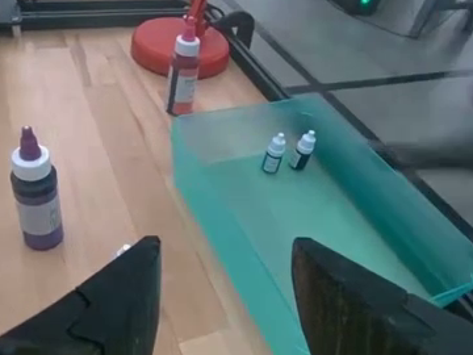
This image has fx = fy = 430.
> The purple bottle at [33, 171]: how wide? In centimeters, please. Leave out the unit.
3.2
> Which is closer to where the photo was taken from, the purple bottle at [33, 171] or the translucent teal tray?
purple bottle
> From this vantage point, how far off is the small whitish bottle at [301, 154]? In centimeters, please. Leave out the unit.
47.8
